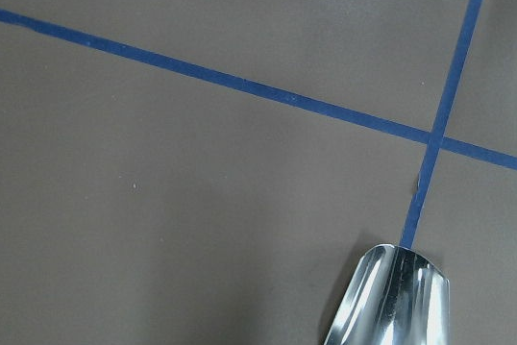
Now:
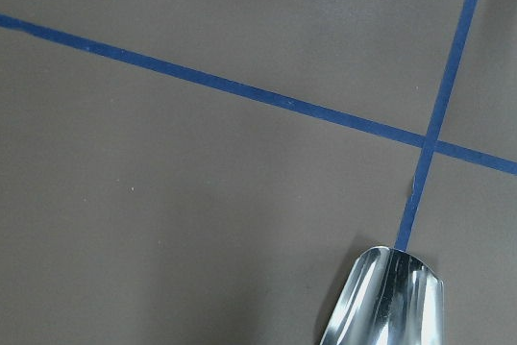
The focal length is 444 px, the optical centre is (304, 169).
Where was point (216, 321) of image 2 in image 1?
[219, 320]
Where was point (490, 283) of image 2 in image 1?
[496, 282]
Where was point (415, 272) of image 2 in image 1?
[421, 270]
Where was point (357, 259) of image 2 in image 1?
[362, 258]
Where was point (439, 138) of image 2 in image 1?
[445, 135]
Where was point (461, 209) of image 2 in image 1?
[467, 207]
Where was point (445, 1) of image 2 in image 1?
out of view
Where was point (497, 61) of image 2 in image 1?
[504, 56]
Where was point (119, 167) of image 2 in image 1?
[121, 164]
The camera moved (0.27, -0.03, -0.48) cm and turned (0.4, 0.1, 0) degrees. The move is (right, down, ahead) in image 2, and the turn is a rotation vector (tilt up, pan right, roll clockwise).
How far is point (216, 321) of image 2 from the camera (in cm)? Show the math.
Match in image 1: (219, 320)
Lens distortion: small
Corrected for the turn = (219, 320) rotated by (-0.4, -0.1, 0) degrees = (218, 324)
Shift in y = 324 − 321 = 3 px, too small to triangulate
Depth by eye ≈ 35.1 cm
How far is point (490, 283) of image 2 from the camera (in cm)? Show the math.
Match in image 1: (496, 282)
Lens distortion: small
Corrected for the turn = (496, 282) rotated by (-0.4, -0.1, 0) degrees = (495, 285)
Shift in x = 495 − 490 = 5 px, too small to triangulate
Depth by eye ≈ 35.6 cm
